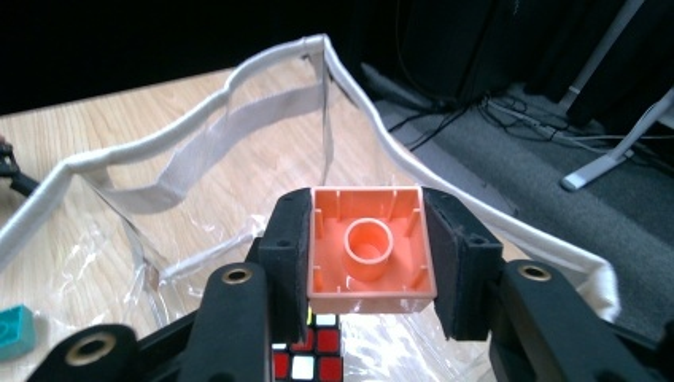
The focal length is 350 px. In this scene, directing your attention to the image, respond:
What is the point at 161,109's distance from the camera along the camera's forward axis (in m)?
0.494

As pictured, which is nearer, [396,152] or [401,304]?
[401,304]

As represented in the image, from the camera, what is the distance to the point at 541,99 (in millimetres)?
1882

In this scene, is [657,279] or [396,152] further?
[657,279]

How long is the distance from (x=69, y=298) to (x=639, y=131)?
1.912 metres

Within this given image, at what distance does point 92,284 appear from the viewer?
0.315 metres

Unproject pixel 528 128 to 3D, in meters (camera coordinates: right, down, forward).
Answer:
(0.945, -0.310, 1.697)

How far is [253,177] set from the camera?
0.424 meters

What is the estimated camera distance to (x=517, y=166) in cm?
149.5

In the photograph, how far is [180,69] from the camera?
1.187 metres

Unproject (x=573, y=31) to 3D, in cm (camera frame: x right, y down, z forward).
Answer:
(114.6, -77.6, 166.5)

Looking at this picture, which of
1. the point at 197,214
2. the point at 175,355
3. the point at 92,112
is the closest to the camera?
the point at 175,355

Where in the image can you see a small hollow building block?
(374, 249)

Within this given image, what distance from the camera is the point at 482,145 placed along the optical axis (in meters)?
1.565

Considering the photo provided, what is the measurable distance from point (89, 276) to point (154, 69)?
1.013 metres

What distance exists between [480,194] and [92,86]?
1388 mm

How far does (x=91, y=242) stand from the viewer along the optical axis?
0.344m

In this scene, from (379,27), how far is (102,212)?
1.429m
